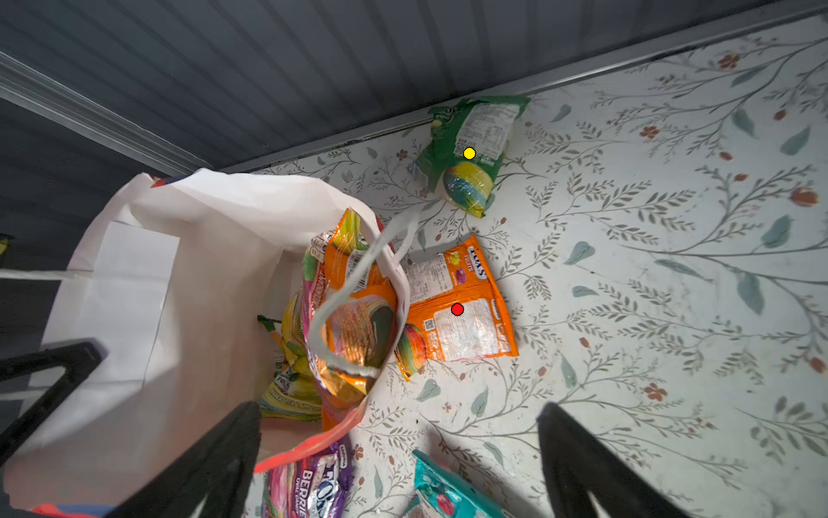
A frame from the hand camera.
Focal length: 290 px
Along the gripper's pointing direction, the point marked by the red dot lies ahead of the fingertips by 204 millimetres.
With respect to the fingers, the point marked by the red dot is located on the right.
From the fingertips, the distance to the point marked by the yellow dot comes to 314 millimetres.
